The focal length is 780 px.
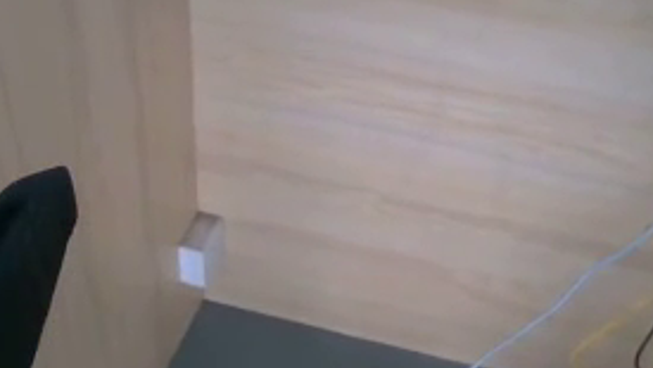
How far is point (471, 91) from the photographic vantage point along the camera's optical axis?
100.2 cm

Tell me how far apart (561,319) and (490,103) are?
1.294 ft

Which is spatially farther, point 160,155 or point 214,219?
point 214,219

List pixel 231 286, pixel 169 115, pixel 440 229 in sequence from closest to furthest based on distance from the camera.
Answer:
1. pixel 169 115
2. pixel 440 229
3. pixel 231 286

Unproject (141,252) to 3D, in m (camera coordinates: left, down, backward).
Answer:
(0.240, 0.091, -1.041)

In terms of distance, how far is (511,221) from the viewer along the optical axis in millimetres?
1119

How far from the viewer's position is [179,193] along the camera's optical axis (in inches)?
44.74

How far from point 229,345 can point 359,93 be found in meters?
0.509

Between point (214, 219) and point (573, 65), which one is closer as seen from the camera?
point (573, 65)

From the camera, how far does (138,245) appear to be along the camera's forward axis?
102.7 cm

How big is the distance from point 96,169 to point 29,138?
14.7cm

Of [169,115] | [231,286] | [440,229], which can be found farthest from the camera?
[231,286]

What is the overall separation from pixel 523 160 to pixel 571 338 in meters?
0.343

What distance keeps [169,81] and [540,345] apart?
0.702 metres

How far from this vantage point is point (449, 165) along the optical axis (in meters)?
1.081

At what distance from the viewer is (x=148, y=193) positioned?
1.022 meters

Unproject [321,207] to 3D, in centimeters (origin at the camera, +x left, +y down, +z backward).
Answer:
(0.5, 3.7, -118.0)

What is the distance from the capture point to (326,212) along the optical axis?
1.184 m

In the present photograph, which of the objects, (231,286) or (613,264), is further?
(231,286)

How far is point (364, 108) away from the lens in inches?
41.44

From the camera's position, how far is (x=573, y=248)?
1.124 meters

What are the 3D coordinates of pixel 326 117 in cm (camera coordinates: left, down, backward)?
(-0.2, -8.7, -107.4)

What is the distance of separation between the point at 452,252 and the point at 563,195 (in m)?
0.191
